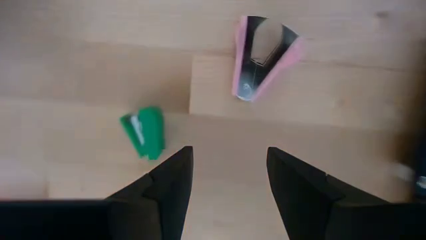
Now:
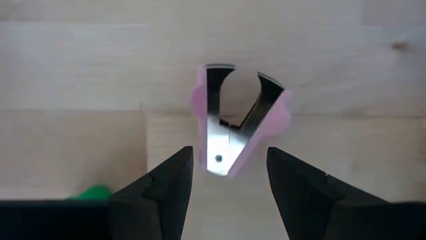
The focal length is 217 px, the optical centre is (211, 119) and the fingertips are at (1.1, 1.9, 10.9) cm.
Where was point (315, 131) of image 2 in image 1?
[316, 74]
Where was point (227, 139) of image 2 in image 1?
[253, 73]
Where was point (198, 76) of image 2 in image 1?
[240, 21]
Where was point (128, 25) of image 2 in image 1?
out of view
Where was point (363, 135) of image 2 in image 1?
[349, 80]
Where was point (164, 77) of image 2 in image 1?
[210, 25]
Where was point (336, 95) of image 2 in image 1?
[333, 47]
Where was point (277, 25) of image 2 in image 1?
out of view
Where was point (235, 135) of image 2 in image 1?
[259, 70]
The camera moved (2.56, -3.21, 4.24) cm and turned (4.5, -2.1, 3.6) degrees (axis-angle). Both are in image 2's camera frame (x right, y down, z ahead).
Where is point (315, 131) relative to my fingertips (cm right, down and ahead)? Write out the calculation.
In image 1: (316, 74)
Lens distortion: small
With the camera's turn undone = (316, 74) rotated by (-4.5, 2.1, -3.6) degrees = (322, 84)
Parallax in y = 84 - 131 = -47 px
Pixels from centre = 84 - 119 = -35 px
Depth = (focal length * move down - pixels from centre * move ahead) / parallax = (217 * (-3.21) - (-35) * 4.24) / (-47) = (-696.57 - (-148.4)) / (-47) = -548.17 / (-47) = 11.7 cm
Right of the camera = (x - centre x) * depth / focal length = (315 - 211) * 11.7 / 217 = 5.6 cm
Down from the camera = (y - centre y) * depth / focal length = (131 - 119) * 11.7 / 217 = 0.6 cm
From the fingertips = (right, down, depth) - fingertips = (5.6, 0.6, 11.7) - (1.1, 1.9, 10.9) = (4.5, -1.3, 0.8) cm
Between the fingers? maybe
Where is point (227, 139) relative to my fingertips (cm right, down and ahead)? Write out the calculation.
In image 1: (253, 73)
Lens distortion: small
With the camera's turn undone = (253, 73) rotated by (-4.5, 2.1, -3.6) degrees = (258, 88)
Parallax in y = 88 - 139 = -51 px
Pixels from centre = 88 - 119 = -31 px
Depth = (focal length * move down - pixels from centre * move ahead) / parallax = (217 * (-3.21) - (-31) * 4.24) / (-51) = (-696.57 - (-131.44)) / (-51) = -565.13 / (-51) = 11.1 cm
Right of the camera = (x - centre x) * depth / focal length = (227 - 211) * 11.1 / 217 = 0.8 cm
Down from the camera = (y - centre y) * depth / focal length = (139 - 119) * 11.1 / 217 = 1.0 cm
From the fingertips = (right, down, depth) - fingertips = (0.8, 1.0, 11.1) - (1.1, 1.9, 10.9) = (-0.3, -0.9, 0.2) cm
Between the fingers? yes
